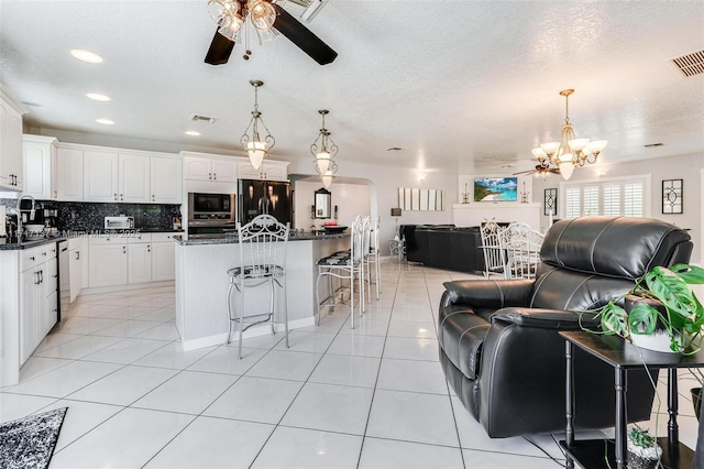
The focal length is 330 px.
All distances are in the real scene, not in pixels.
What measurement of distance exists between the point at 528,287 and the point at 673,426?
1.08 metres

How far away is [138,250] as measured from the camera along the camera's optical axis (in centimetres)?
534

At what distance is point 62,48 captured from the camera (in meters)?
2.70

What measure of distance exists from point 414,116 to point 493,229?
1.92 metres

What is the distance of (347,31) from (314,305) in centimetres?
255

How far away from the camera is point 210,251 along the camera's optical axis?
116 inches

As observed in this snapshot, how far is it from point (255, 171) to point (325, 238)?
3400 mm

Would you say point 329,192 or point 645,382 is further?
point 329,192

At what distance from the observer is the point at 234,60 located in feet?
9.45

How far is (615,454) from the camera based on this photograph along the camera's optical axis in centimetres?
118

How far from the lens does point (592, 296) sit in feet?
5.58

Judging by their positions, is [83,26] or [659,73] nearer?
[83,26]

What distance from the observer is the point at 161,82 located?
11.0 feet

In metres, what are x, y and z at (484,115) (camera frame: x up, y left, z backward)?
(1.60, -1.77, -4.47)

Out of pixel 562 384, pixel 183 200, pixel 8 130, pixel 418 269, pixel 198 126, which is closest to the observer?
pixel 562 384

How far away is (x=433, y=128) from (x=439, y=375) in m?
3.84

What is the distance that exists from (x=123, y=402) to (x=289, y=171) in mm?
5836

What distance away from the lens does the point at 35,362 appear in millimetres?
2561

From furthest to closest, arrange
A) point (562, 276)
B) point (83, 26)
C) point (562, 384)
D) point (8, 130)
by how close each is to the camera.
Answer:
1. point (8, 130)
2. point (83, 26)
3. point (562, 276)
4. point (562, 384)

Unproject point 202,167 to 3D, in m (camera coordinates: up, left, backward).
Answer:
(1.16, 2.59, -5.81)

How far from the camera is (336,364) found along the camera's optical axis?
8.35 feet

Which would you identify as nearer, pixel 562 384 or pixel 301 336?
pixel 562 384

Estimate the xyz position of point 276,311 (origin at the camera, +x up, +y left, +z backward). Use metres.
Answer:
(-0.76, 0.75, -3.31)
